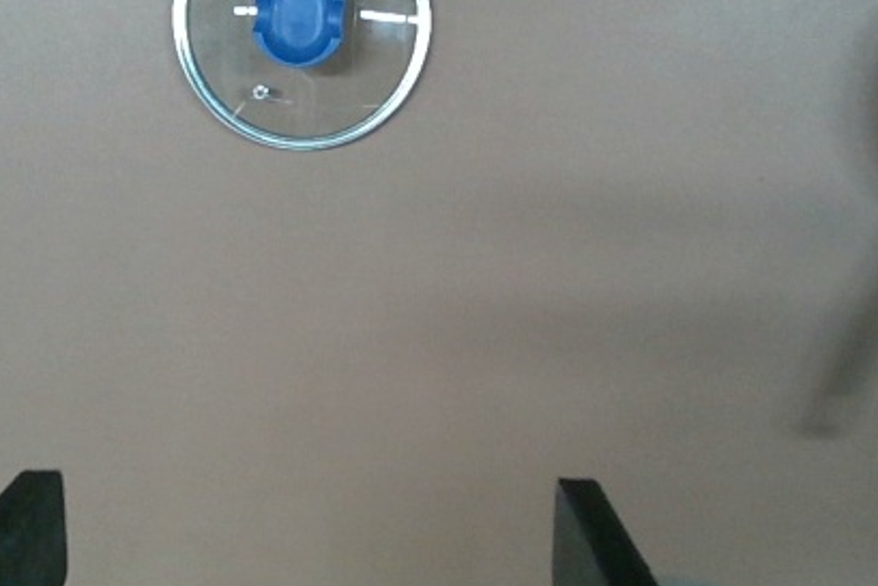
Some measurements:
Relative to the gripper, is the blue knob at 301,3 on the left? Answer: Yes.
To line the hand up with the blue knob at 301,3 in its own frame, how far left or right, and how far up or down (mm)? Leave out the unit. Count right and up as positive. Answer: -28, 158
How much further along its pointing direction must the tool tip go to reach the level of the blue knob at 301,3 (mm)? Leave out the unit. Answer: 359
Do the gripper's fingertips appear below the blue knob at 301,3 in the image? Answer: Yes.
